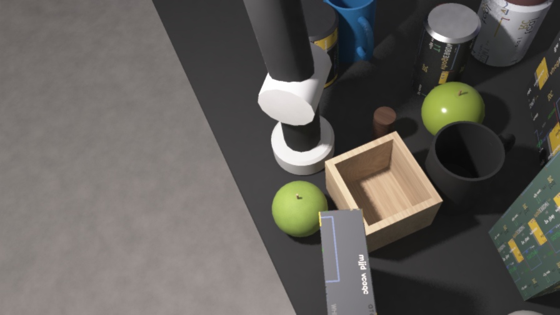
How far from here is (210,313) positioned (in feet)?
4.12

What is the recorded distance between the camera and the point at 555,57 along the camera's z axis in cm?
54.1

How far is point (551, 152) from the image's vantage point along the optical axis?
0.54 m

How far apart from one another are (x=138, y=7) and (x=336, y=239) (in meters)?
1.79

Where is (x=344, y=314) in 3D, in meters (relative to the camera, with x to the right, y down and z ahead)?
(0.049, 0.120, 0.346)

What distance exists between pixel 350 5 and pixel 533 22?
24.5 cm

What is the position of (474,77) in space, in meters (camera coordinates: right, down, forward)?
(0.278, -0.115, 0.647)

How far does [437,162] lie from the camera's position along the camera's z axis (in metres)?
0.48

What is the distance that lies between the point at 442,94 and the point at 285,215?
0.812 feet

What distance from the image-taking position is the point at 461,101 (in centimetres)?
54.8

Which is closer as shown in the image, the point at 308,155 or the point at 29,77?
the point at 308,155

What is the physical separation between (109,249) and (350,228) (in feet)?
3.87

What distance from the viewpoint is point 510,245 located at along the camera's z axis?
0.49 meters

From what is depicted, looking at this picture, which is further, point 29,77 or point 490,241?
point 29,77

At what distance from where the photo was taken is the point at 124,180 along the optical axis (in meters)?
1.49

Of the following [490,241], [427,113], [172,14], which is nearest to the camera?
[490,241]

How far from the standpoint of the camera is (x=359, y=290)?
35.3 cm

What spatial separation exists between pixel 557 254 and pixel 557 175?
3.25 inches

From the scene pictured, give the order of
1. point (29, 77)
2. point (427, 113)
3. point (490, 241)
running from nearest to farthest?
point (490, 241) → point (427, 113) → point (29, 77)

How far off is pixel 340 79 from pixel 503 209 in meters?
0.28

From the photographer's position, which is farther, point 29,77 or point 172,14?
point 29,77

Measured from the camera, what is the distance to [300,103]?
1.516ft

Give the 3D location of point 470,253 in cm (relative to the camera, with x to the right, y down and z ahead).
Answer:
(22.3, 11.2, 52.9)
